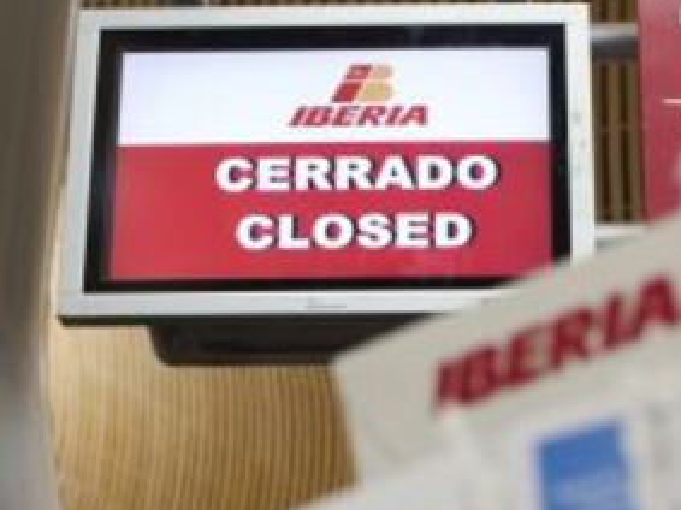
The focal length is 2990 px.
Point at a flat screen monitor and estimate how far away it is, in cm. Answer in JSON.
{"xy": [321, 164], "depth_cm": 404.7}
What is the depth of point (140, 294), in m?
3.982
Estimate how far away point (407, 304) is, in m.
3.922
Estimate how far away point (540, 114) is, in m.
4.063
